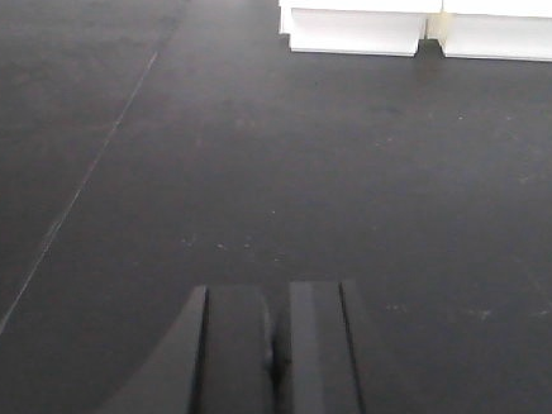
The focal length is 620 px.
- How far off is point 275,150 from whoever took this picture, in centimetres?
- Around 47.2 centimetres.
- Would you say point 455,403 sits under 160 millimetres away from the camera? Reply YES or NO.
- NO.
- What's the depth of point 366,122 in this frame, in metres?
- Around 0.514 metres.
